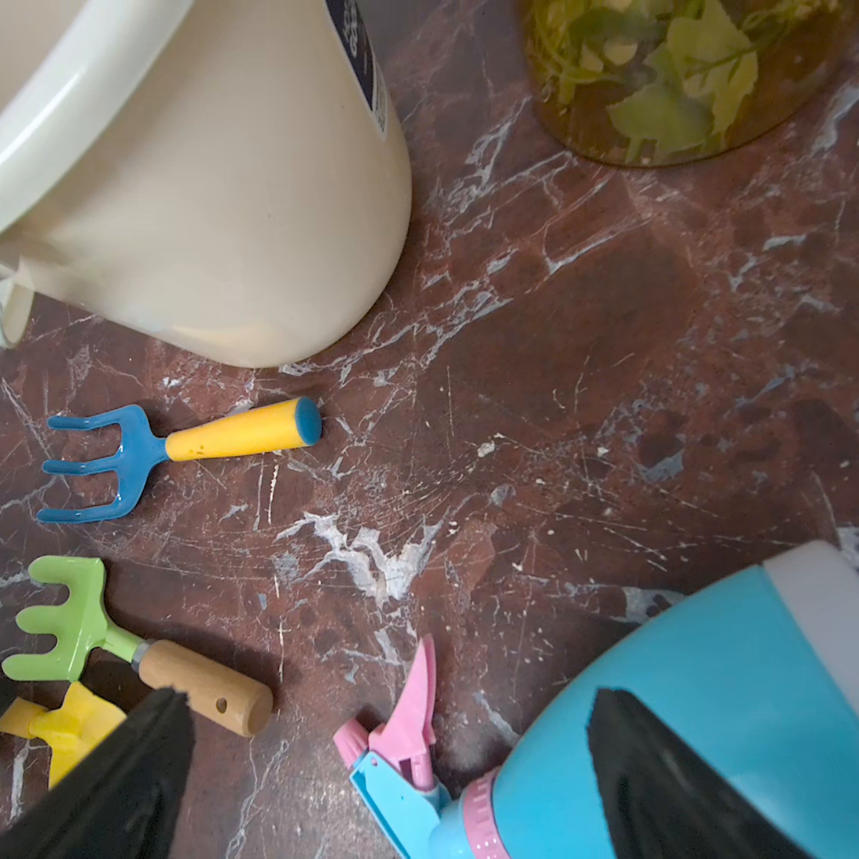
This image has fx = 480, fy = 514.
<question>How much do the fingers need to go left or right to get in line with the dark label located at [365, 59]? Answer in cm.</question>
<answer>left 1.1 centimeters</answer>
<question>In the wrist camera's image, what's the vertical gap between the dark label located at [365, 59] and the gripper's pointing direction? Answer in cm.</question>
<answer>up 12.6 centimeters</answer>
